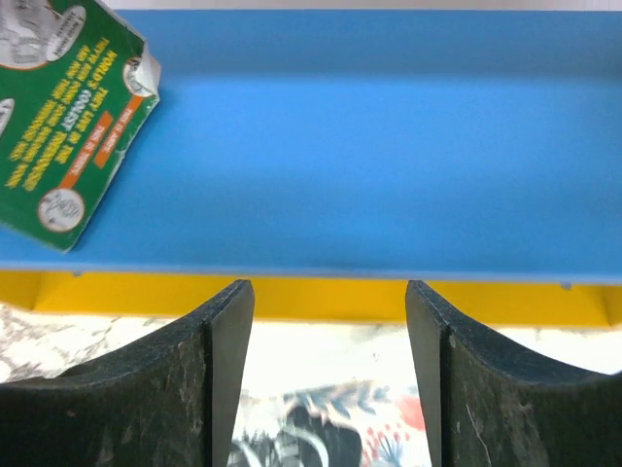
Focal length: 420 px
Question: How should I move, left or right, to get my gripper in line with the blue board at pixel (x=430, y=145)?
[1] left [2] right
Answer: [2]

Question: how far till the fingertips are even with the blue board at pixel (x=430, y=145)
[1] 5.0 inches [2] 10.5 inches [3] 2.4 inches [4] 22.1 inches
Answer: [1]

